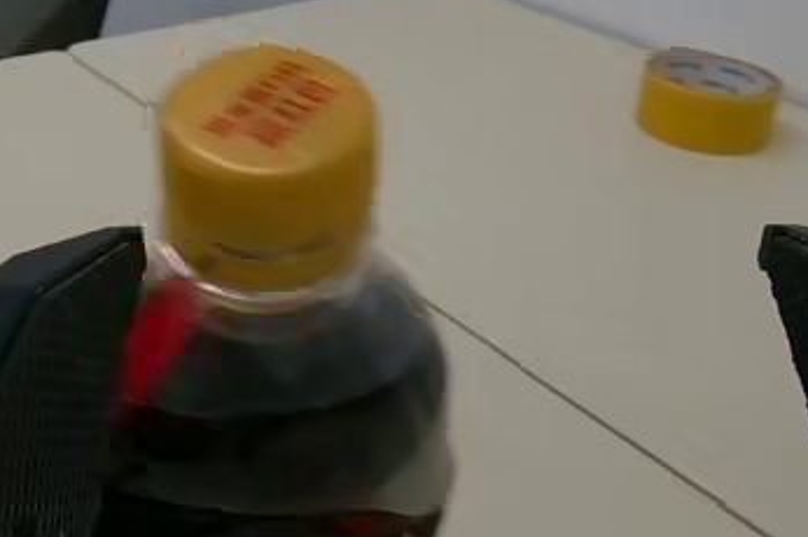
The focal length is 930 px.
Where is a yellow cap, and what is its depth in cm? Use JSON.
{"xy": [265, 127], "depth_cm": 11.2}
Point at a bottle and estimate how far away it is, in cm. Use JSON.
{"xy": [274, 493], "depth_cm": 12.8}
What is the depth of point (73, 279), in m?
0.083
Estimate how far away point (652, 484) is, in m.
0.320
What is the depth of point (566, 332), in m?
0.395
